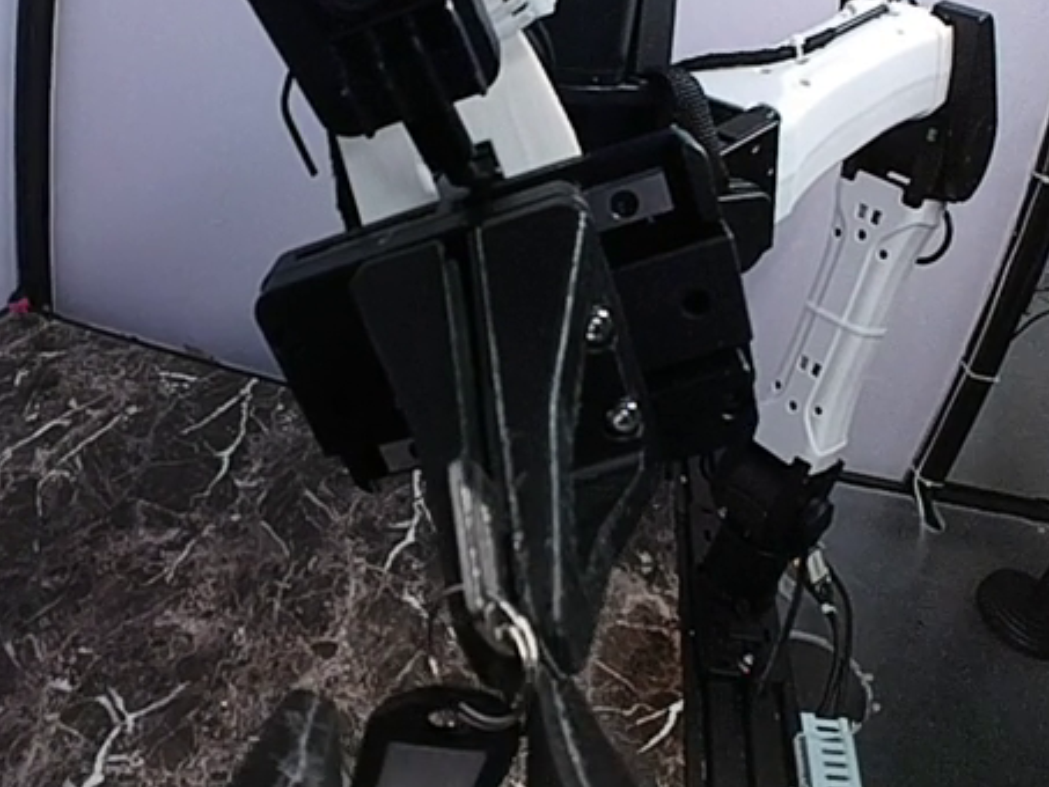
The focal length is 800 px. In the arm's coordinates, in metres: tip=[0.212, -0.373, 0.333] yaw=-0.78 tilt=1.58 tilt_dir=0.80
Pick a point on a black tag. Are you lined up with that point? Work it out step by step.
Black tag: pixel (431, 785)
Where the gripper would land if it went straight down: (435, 722)
Gap right in the picture ≈ 0.001 m
Gap up in the picture ≈ -0.004 m
Picture right, in the arm's axes = (cos(yaw), sin(yaw)) = (cos(-0.78), sin(-0.78)) = (0.711, -0.703)
Picture up, in the arm's axes = (-sin(yaw), cos(yaw)) = (0.703, 0.711)
Move = gap right · picture right + gap up · picture up = 0.001 · (0.711, -0.703) + (-0.004) · (0.703, 0.711) = (-0.002, -0.004) m
Target = tip + move = (0.212, -0.373) + (-0.002, -0.004) = (0.210, -0.377) m
Length of the move = √((-0.002)² + (-0.004)²) = 0.004 m
Lined up (within 0.02 m)? 0.004 < 0.02, so yes
